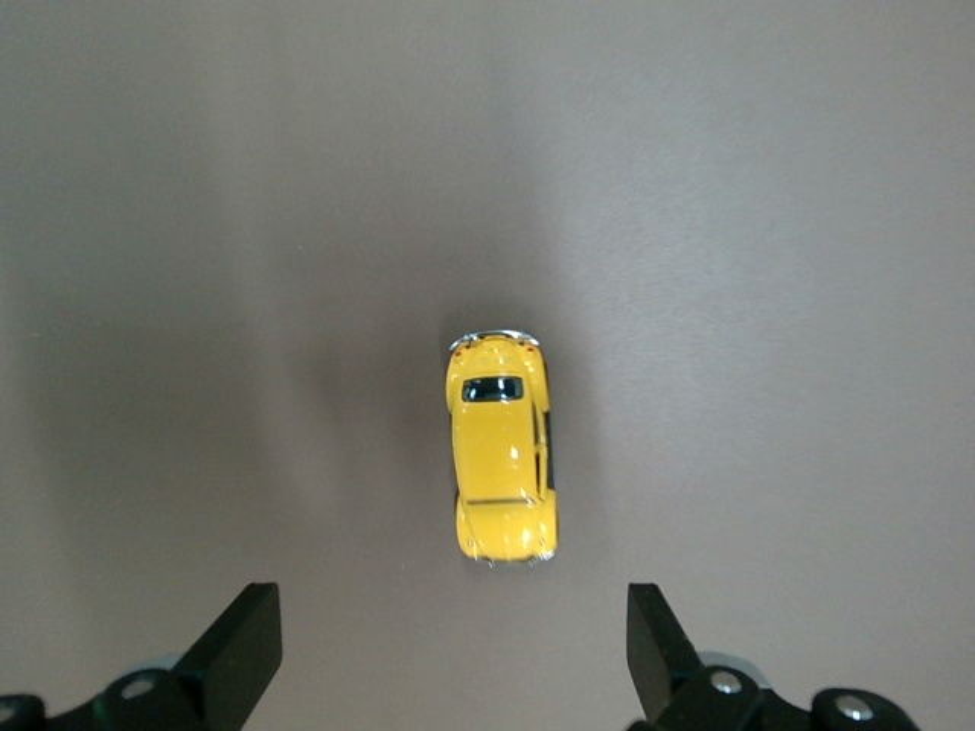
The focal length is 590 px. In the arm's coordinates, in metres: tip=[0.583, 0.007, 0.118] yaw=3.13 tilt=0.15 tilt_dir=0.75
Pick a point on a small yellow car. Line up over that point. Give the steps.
Small yellow car: pixel (506, 509)
Where the gripper would land: (490, 478)
Error right in the picture ≈ 0.006 m
Error up in the picture ≈ -0.015 m
Picture right, in the arm's axes = (cos(yaw), sin(yaw)) = (cos(3.13), sin(3.13)) = (-1.000, 0.012)
Picture up, in the arm's axes = (-sin(yaw), cos(yaw)) = (-0.012, -1.000)
Move = error right × picture right + error up × picture up = 0.006 × (-1.000, 0.012) + (-0.015) × (-0.012, -1.000) = (-0.006, 0.015) m
Goal = tip + move = (0.583, 0.007) + (-0.006, 0.015) = (0.577, 0.022) m
Length of the move = √((-0.006)² + 0.015²) = 0.016 m
Lined up already (within 0.02 m)? 0.016 < 0.02, so yes
